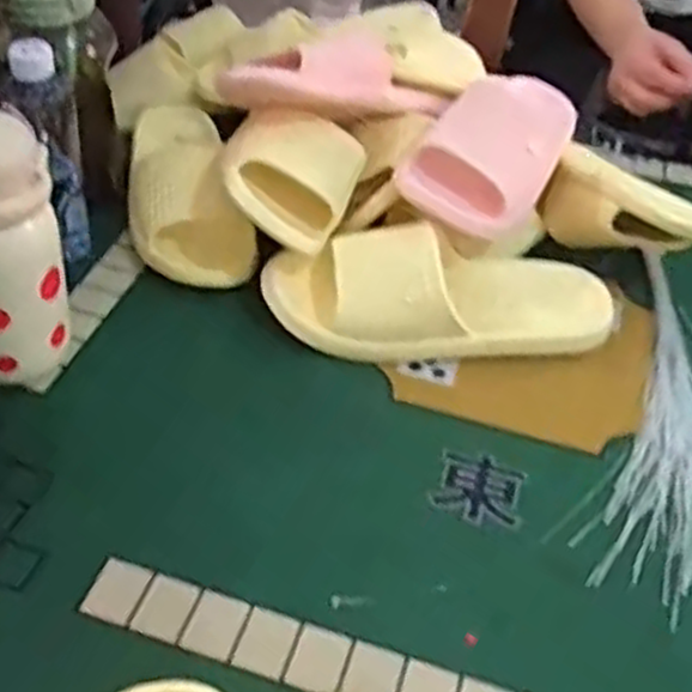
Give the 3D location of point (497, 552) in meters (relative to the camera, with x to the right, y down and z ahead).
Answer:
(0.094, 0.129, 0.584)

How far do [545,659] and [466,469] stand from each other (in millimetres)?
143

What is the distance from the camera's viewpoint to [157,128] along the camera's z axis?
0.89m

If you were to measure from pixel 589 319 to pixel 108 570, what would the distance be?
43.0 cm

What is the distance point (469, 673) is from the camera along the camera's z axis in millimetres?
516

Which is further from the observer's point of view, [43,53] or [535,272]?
[535,272]

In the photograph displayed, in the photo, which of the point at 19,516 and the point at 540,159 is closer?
the point at 19,516

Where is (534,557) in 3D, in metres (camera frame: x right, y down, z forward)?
(0.117, 0.132, 0.584)

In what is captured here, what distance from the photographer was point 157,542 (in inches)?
22.11

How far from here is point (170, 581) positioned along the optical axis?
1.786ft

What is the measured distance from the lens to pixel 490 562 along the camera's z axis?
0.58 metres

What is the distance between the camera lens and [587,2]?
1131 mm

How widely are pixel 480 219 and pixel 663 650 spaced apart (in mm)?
351

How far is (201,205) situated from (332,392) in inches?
8.47

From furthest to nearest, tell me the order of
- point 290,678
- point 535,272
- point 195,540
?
point 535,272 → point 195,540 → point 290,678

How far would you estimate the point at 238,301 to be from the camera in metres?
0.74

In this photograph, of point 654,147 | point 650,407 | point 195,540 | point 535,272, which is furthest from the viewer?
point 654,147

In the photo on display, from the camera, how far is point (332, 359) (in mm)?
699

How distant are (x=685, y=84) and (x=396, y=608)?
68.1cm

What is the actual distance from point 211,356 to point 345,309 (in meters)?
0.11

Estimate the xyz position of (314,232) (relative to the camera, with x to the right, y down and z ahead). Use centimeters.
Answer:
(-2.6, -9.2, 74.2)

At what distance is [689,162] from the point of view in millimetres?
1001

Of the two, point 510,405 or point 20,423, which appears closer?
point 20,423
